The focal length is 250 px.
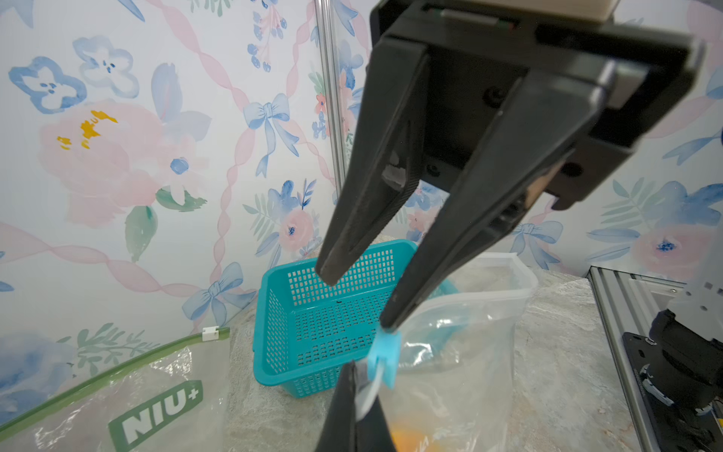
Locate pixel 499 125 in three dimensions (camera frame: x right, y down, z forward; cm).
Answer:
(4.1, -2.8, 7.2)

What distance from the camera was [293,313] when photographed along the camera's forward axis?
23.02 inches

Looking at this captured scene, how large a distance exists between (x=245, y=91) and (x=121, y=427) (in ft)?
1.84

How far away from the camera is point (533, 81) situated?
0.07 meters

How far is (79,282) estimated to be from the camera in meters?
0.37

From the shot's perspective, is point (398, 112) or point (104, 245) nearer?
point (398, 112)

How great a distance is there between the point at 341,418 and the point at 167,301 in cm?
55.6

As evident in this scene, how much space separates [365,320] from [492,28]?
52.9cm

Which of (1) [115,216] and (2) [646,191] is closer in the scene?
(1) [115,216]

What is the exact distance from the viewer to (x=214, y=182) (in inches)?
20.81

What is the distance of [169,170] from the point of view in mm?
455

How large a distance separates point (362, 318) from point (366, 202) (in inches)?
19.74

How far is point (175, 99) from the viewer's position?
445 millimetres

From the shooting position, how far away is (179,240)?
0.49m

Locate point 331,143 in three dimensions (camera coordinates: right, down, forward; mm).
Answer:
(-83, -268, 831)

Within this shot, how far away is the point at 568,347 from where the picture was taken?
0.47m

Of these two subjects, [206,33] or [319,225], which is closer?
[206,33]
